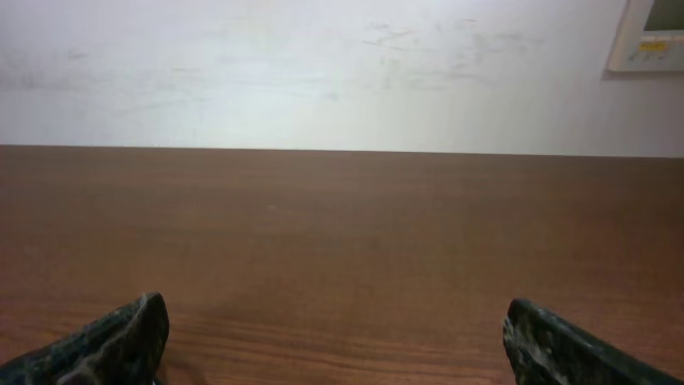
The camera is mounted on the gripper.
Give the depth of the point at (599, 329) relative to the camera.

0.289 m.

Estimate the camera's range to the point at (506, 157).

0.589 m.

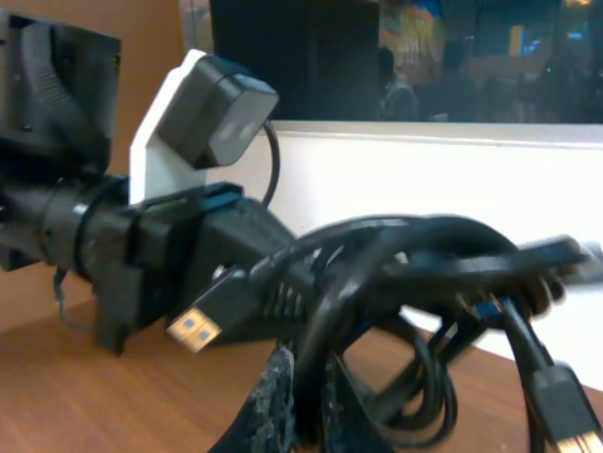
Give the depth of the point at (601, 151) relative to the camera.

0.533 m.

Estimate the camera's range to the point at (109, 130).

0.225 m.

